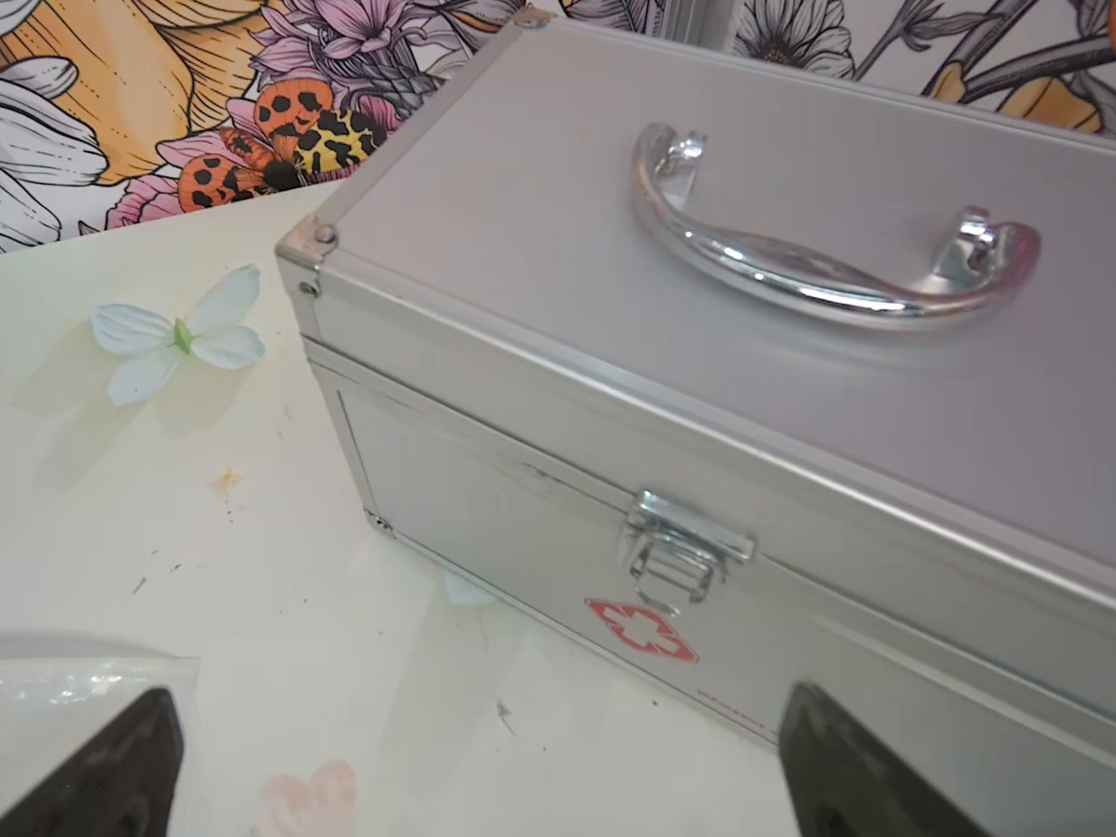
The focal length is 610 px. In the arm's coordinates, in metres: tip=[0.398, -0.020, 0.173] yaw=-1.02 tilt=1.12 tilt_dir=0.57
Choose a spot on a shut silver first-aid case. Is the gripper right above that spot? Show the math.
Shut silver first-aid case: at (847, 380)
Spot straight below the gripper: (504, 803)
Error right in the image ≈ 0.079 m
Error up in the image ≈ 0.060 m
Image right, in the arm's axes = (cos(yaw), sin(yaw)) = (cos(-1.02), sin(-1.02)) = (0.523, -0.852)
Image up, in the arm's axes = (-sin(yaw), cos(yaw)) = (0.852, 0.523)
Move = error right * image right + error up * image up = 0.079 * (0.523, -0.852) + 0.060 * (0.852, 0.523) = (0.092, -0.036) m
Target = tip + move = (0.398, -0.020) + (0.092, -0.036) = (0.490, -0.056) m
Length of the move = sqrt(0.092^2 + (-0.036)^2) = 0.099 m
Lined up (within 0.02 m)? 0.099 >= 0.02, so no
